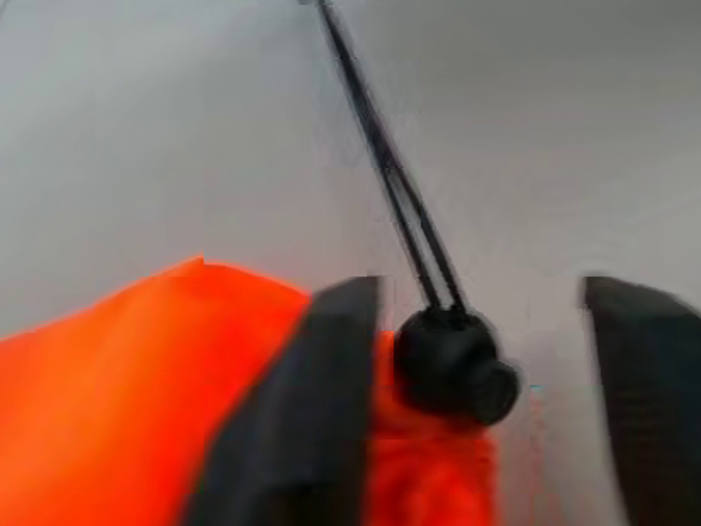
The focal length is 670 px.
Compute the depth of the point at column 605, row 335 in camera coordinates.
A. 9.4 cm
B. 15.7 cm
A.

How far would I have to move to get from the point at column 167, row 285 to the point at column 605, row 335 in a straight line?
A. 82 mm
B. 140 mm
A.

